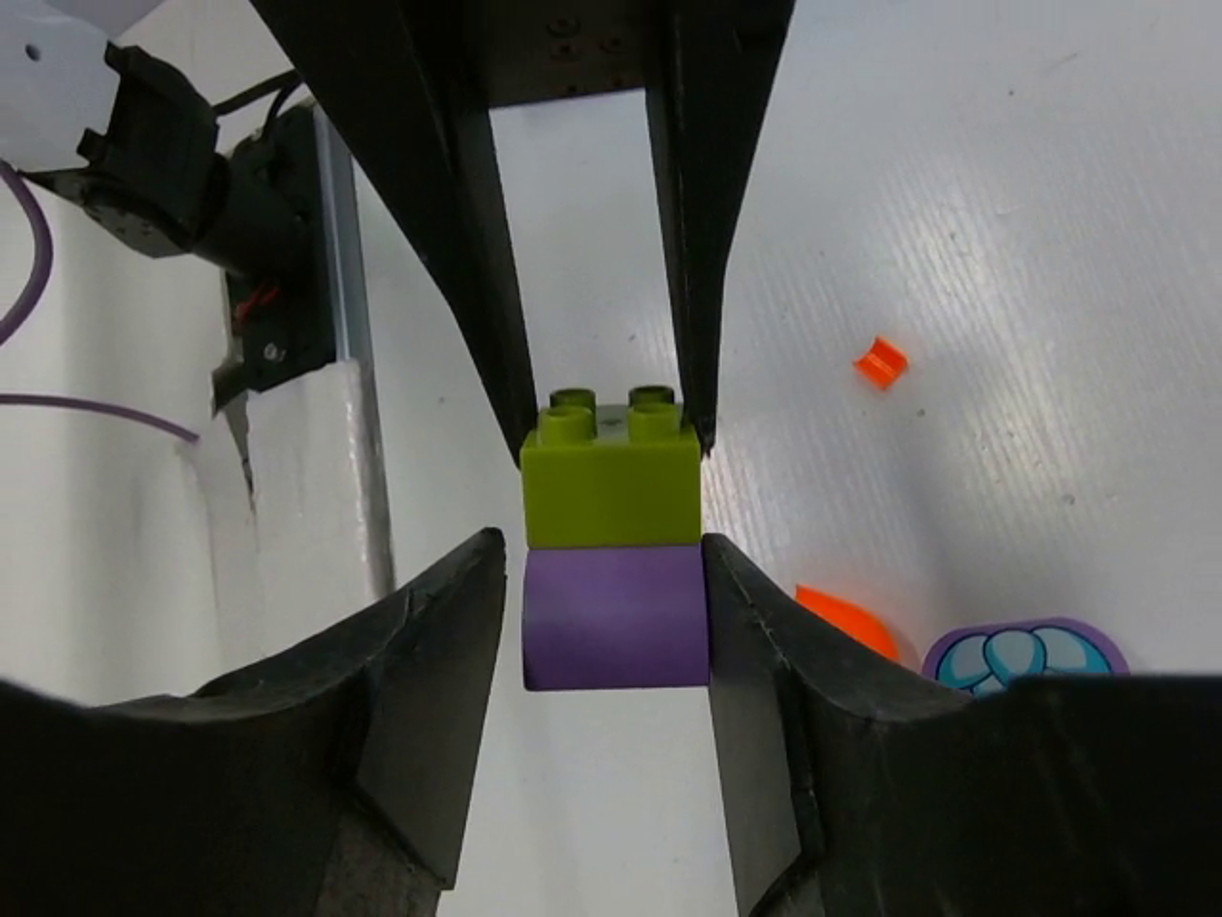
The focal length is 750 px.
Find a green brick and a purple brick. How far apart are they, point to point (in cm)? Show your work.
Green brick: pixel (608, 469), depth ≈ 13.1 cm
Purple brick: pixel (613, 616), depth ≈ 12.7 cm
Difference across the image ≈ 2.5 cm
Depth difference = 13.1 − 12.7 = 0.4 cm
Total distance = √(difference across the image² + depth difference²) = √(2.5² + 0.4²) = 2.5 cm
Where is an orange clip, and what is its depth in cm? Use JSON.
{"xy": [884, 362], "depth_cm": 31.7}
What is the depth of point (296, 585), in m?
0.436
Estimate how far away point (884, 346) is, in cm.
31.7
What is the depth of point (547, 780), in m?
0.348
